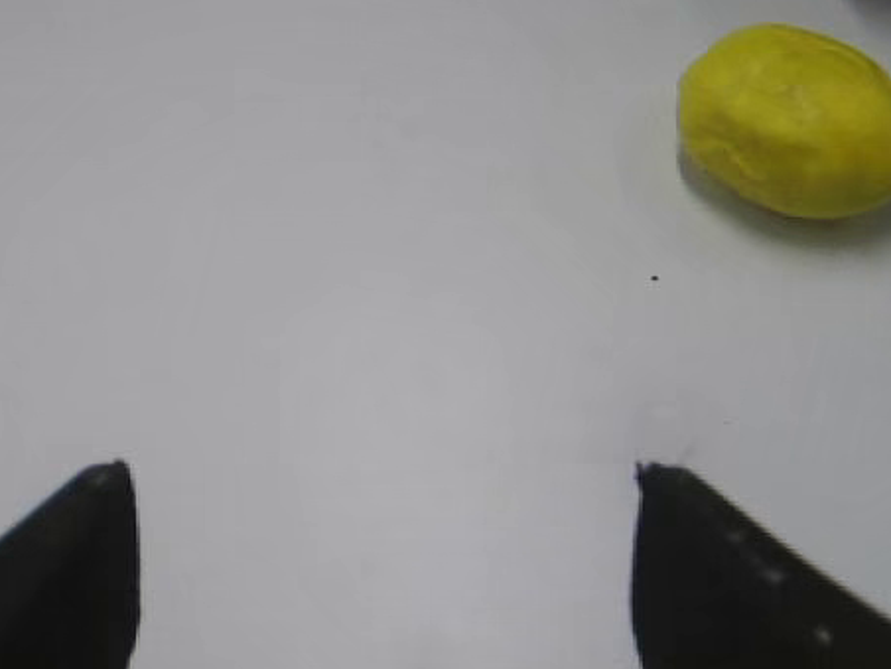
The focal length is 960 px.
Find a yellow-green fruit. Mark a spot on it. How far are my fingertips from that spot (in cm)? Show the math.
Where the fingertips would meet: at (384, 540), depth: about 12.0 cm
Yellow-green fruit: at (799, 123), depth: about 33.3 cm
Ahead = object depth - fingertip depth = 33.3 - 12.0 = 21.3 cm
Right of the fingertips: about 14.6 cm
Down from the fingertips: about -8.5 cm
Total distance = sqrt(ahead^2 + right^2 + down^2) = sqrt(21.3^2 + 14.6^2 + (-8.5)^2) = 27.2 cm
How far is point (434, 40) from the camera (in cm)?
43.1
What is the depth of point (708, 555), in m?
0.095
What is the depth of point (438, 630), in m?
0.317
